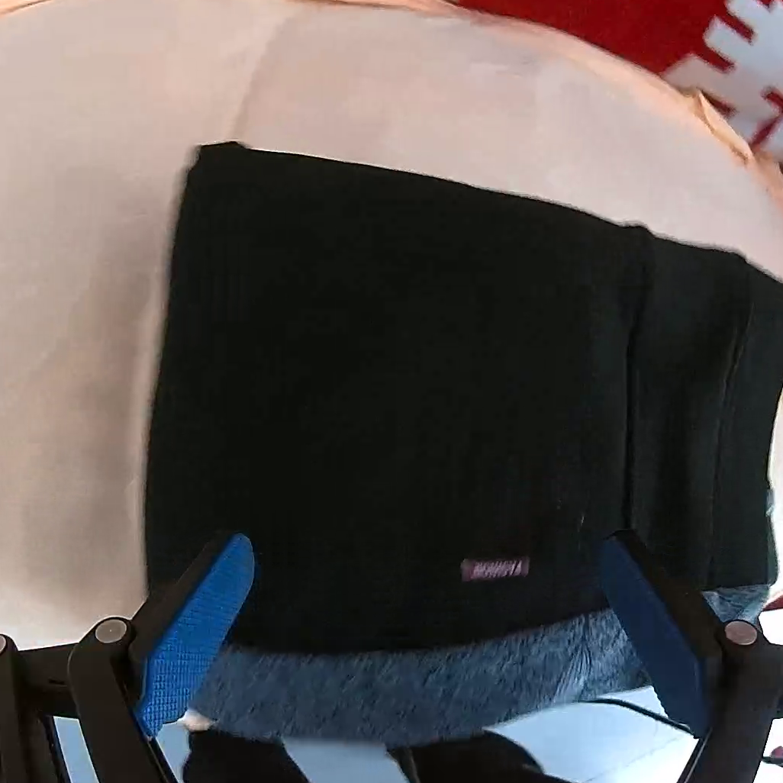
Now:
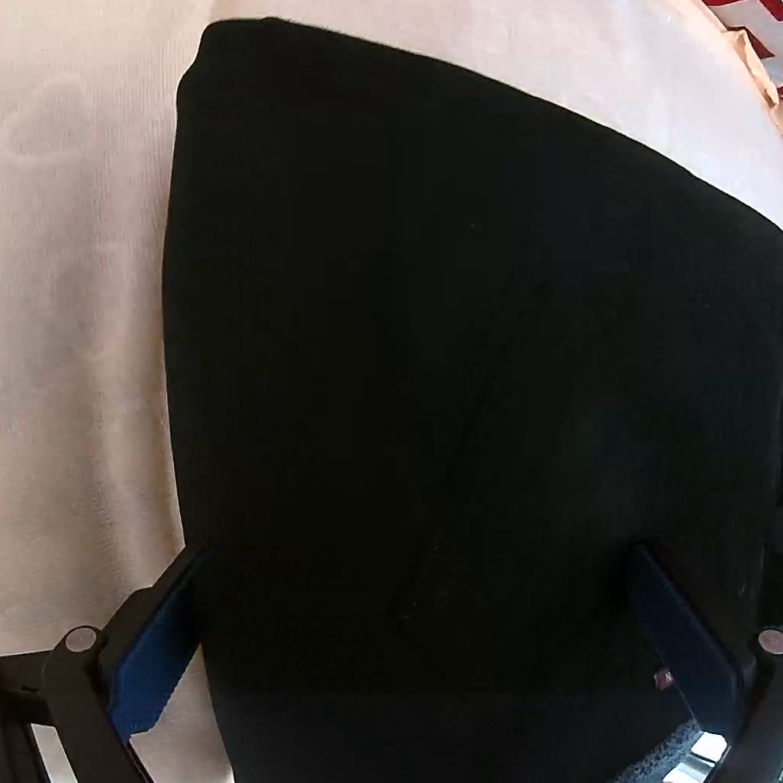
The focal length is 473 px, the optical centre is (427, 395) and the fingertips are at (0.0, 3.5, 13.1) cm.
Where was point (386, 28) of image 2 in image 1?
[329, 142]
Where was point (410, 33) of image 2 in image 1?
[346, 144]
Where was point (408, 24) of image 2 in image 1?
[346, 137]
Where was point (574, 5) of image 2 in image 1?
[496, 100]
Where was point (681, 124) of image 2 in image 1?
[593, 179]
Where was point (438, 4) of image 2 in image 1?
[370, 121]
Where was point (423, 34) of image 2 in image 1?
[351, 146]
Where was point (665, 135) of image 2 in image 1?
[566, 193]
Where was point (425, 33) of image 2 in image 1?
[353, 145]
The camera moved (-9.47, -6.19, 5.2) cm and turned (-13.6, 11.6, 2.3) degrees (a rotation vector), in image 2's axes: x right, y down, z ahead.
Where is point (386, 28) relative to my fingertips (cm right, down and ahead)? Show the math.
In image 1: (329, 142)
Lens distortion: too large to triangulate
Depth ≈ 13.3 cm
Right of the camera ≈ -1.5 cm
Down from the camera ≈ -13.3 cm
Offset = (right, down, depth) − fingertips = (-1.5, -13.3, 13.3) − (0.0, 3.5, 13.1) = (-1.5, -16.8, 0.2) cm
Between the fingers? no
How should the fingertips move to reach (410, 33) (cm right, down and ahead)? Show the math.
In image 1: (346, 144)
Lens distortion: too large to triangulate
Depth ≈ 13.7 cm
Right of the camera ≈ -0.6 cm
Down from the camera ≈ -13.4 cm
Offset = (right, down, depth) − fingertips = (-0.6, -13.4, 13.7) − (0.0, 3.5, 13.1) = (-0.6, -16.9, 0.6) cm
Between the fingers? no
